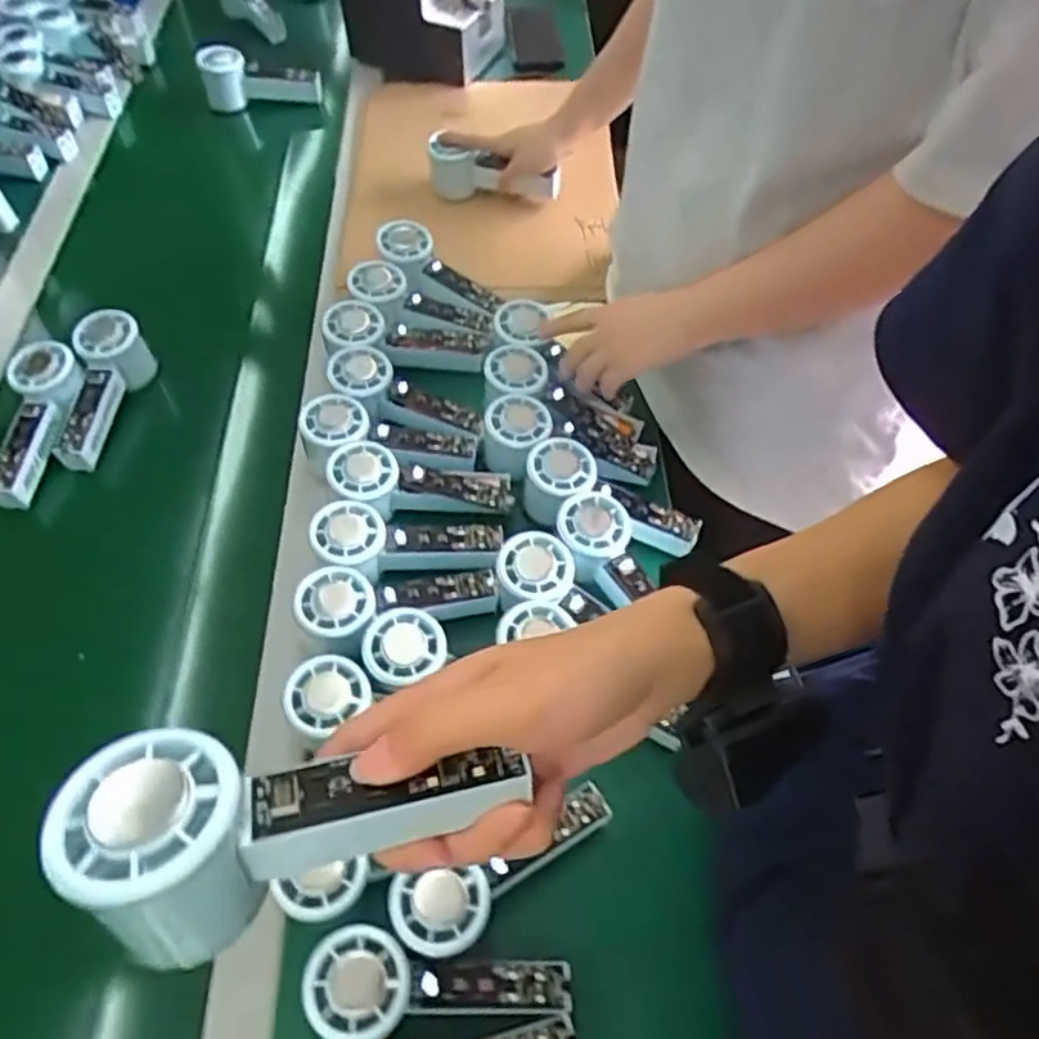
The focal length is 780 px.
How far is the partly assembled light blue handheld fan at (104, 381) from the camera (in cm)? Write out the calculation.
Endpoints: (117, 309), (91, 472)
True span ≈ 15.3 cm
Apparent span = √((117 - 91)² + (472 - 309)²) = 165 px
Distance from the camera = focal length · true span / apparent span = 780 · 15.3 / 165 = 72.3 cm
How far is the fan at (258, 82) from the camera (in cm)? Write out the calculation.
Endpoints: (200, 77), (321, 77)
True span ≈ 15.8 cm
Apparent span = 321 - 200 = 121 px
Distance from the camera = focal length · true span / apparent span = 780 · 15.8 / 121 = 101.9 cm
